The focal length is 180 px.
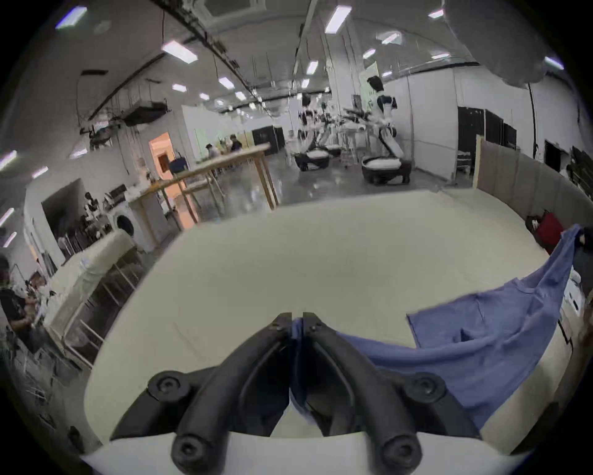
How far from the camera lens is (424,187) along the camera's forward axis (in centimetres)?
215.1

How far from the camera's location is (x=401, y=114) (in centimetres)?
237.3

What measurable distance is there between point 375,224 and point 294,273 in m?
0.42

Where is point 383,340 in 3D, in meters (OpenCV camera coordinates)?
(0.191, 0.224, 0.313)

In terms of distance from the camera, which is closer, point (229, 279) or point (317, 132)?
point (229, 279)

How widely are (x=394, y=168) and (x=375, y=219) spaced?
1.81 metres

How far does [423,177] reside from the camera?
2.52 meters

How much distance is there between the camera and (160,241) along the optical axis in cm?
194.4

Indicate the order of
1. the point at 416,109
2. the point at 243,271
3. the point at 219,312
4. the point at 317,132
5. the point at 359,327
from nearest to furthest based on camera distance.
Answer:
the point at 359,327 → the point at 219,312 → the point at 243,271 → the point at 416,109 → the point at 317,132

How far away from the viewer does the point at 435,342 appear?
26.1 centimetres

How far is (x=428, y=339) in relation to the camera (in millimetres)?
274

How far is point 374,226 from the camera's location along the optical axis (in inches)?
28.28

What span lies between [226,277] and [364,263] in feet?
1.62

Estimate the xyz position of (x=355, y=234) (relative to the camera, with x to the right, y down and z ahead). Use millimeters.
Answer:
(242, -15, 694)

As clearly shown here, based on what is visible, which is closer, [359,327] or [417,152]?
[359,327]

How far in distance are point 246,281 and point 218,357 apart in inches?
10.92

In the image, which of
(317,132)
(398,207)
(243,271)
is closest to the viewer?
(243,271)

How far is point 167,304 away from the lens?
0.53m

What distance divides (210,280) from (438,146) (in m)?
3.29

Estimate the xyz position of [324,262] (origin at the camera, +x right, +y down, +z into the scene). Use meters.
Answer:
(0.092, 0.083, 0.585)

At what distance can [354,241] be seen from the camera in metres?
0.66

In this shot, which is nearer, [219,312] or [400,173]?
[219,312]

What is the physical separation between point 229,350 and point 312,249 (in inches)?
17.60
